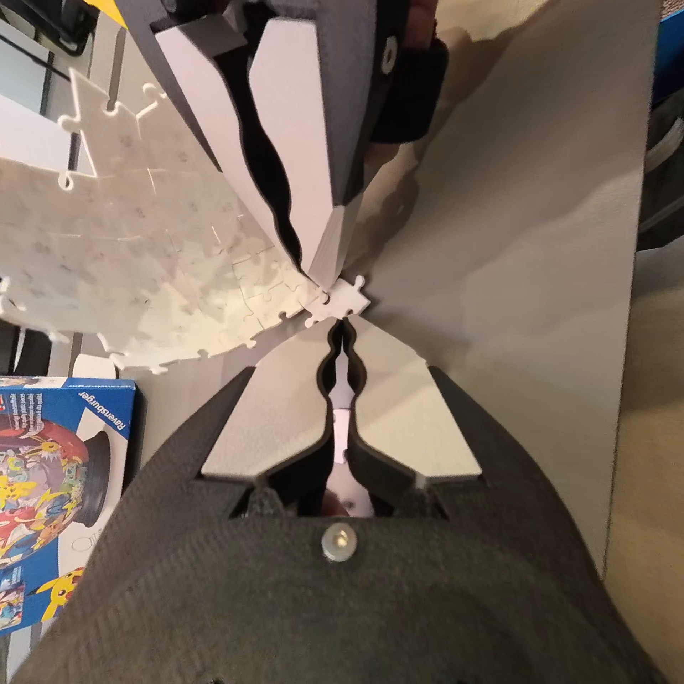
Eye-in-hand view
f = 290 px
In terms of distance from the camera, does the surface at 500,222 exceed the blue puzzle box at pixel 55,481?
no
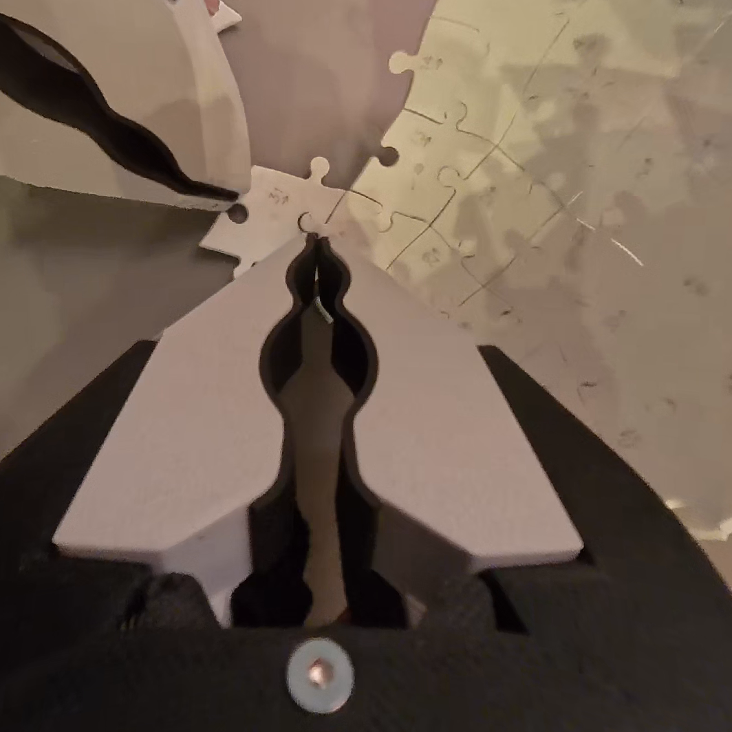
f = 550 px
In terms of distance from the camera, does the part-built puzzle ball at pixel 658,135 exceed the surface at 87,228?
no
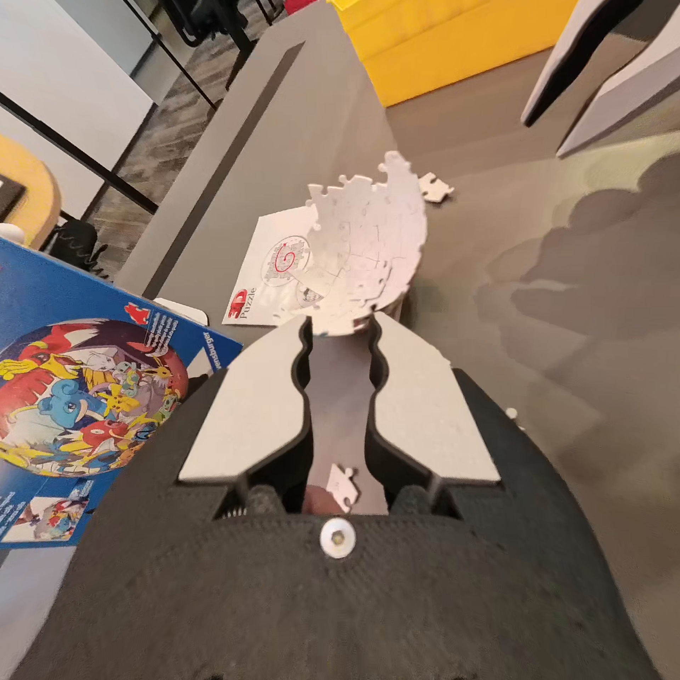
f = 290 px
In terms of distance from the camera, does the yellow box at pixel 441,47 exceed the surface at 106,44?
no
